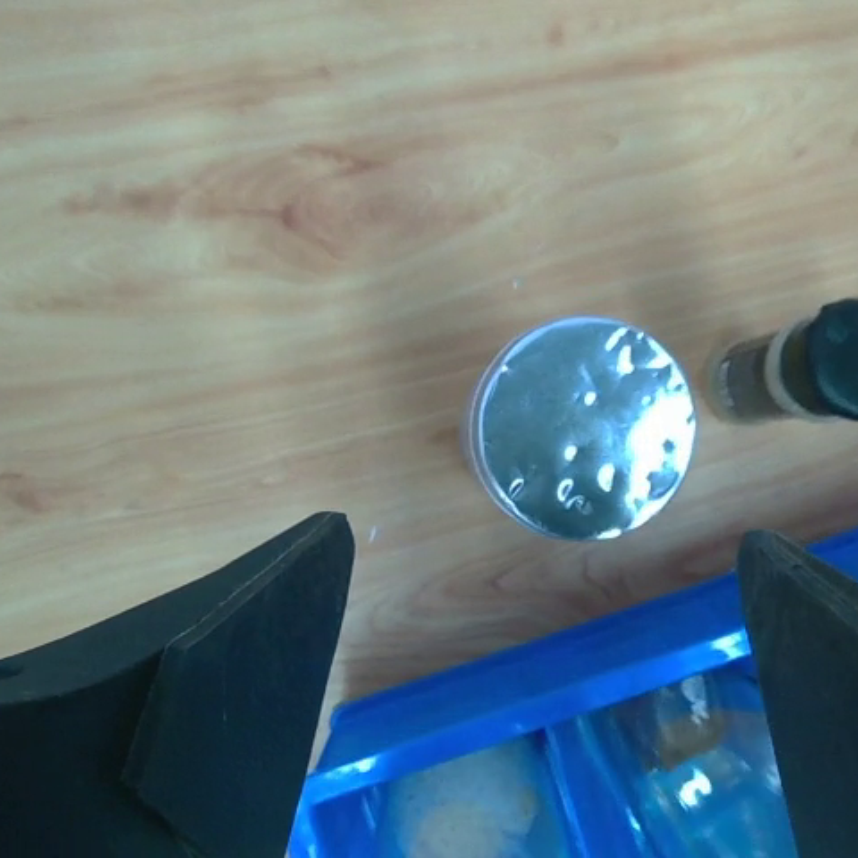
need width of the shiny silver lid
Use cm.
5.6
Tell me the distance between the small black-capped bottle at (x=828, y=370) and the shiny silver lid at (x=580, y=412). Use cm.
10.3
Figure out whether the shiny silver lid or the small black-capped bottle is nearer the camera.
shiny silver lid
